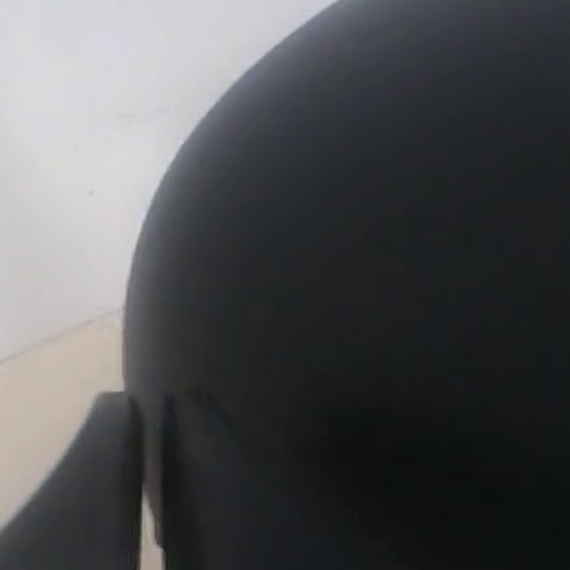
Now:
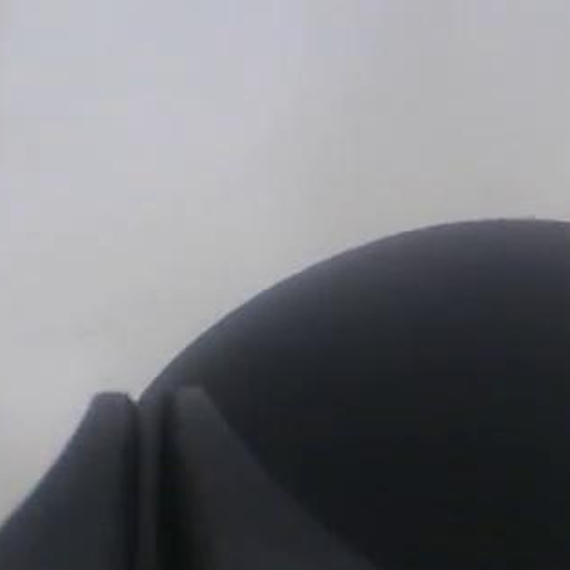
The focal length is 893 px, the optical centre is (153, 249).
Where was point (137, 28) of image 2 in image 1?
out of view
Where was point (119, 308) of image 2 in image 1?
[191, 87]
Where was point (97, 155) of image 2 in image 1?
out of view
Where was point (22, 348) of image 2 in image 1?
[84, 116]
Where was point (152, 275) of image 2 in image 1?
[231, 54]
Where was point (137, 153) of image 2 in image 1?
out of view
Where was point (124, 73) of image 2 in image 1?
out of view
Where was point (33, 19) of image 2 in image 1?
out of view
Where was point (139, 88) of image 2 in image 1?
out of view
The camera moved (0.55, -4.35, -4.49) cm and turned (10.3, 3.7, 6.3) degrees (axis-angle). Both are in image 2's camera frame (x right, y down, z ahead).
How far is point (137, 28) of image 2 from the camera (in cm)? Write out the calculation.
In image 1: out of view, so can't triangulate
Depth by eye ≈ 58.5 cm
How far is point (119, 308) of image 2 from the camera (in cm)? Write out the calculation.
In image 1: (191, 87)
Lens distortion: small
Without the rotation = (191, 87) rotated by (-10.3, -3.7, -6.3) degrees = (124, 249)
Disparity in y = 249 − 308 = -59 px
Pixels from centre = 249 − 249 = 0 px
Depth = (focal length × move down − pixels from centre × move ahead) ÷ disparity = (893 × (-4.35) − 0 × (-4.49)) ÷ (-59) = (-3884.55 − 0) ÷ (-59) = -3884.55 ÷ (-59) = 65.8 cm
